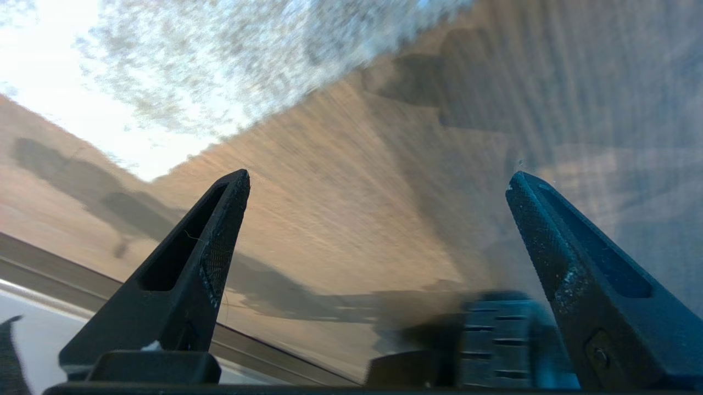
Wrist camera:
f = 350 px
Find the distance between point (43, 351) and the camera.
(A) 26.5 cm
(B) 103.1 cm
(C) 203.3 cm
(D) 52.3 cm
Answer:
D
